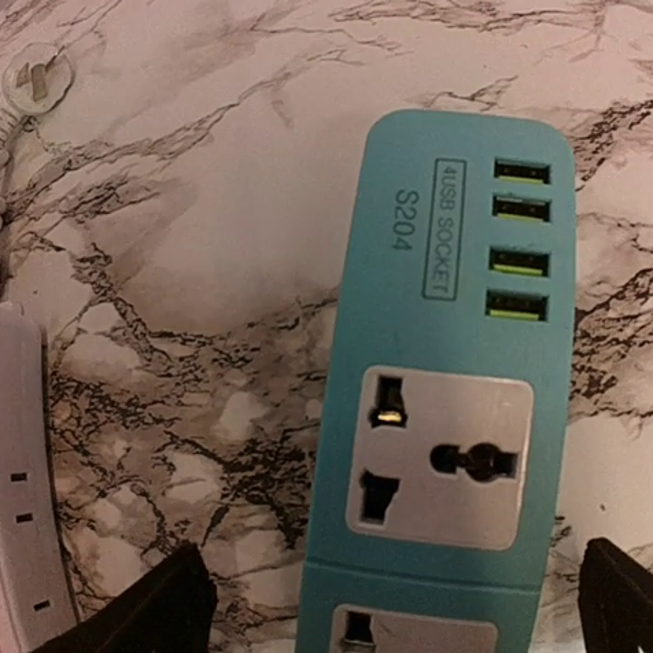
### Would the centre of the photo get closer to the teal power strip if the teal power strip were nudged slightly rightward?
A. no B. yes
A

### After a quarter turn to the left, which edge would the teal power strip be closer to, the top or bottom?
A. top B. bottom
A

